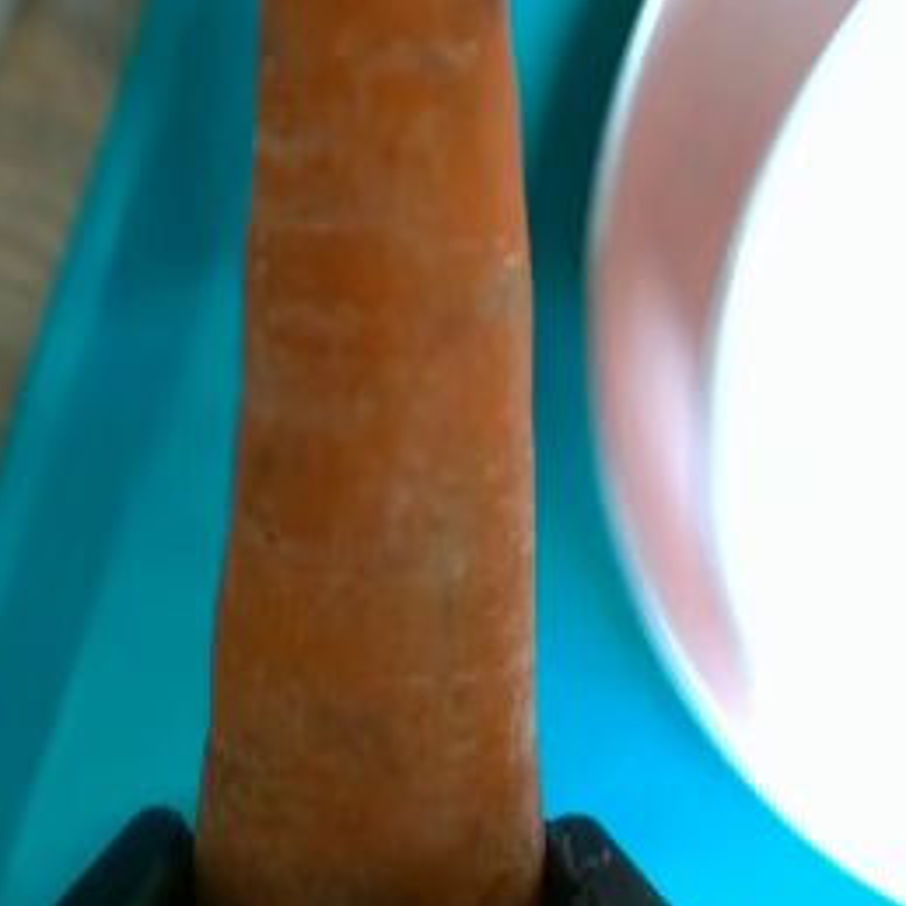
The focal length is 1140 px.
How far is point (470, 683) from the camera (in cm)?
8.2
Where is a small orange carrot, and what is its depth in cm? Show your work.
Position in the image: (376, 781)
Edge pixels: (239, 461), (529, 461)
Apparent size = 529 − 239 = 290 px
True size ≈ 2.2 cm
Depth = focal length × true size / apparent size = 1140 × 2.2 / 290 = 8.6 cm
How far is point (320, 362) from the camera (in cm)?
8.6
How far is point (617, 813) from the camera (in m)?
0.169
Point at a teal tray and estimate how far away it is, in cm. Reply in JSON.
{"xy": [64, 718], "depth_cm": 16.4}
